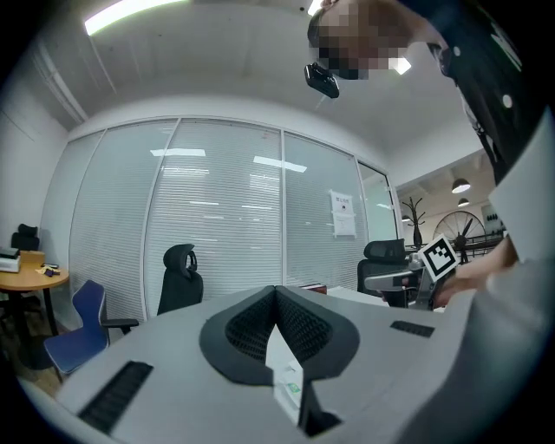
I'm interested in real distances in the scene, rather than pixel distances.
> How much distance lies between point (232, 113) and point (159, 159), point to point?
Approximately 858 mm.
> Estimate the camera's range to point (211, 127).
The camera is 1026 mm from point (211, 127).
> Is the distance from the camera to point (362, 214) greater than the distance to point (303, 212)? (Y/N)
Y
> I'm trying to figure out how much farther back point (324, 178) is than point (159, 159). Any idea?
450 mm.
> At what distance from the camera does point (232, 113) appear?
It's roughly 1114 mm from the lens.
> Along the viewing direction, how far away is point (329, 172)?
I'd say 1324 mm.
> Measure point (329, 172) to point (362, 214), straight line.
Around 630 mm.
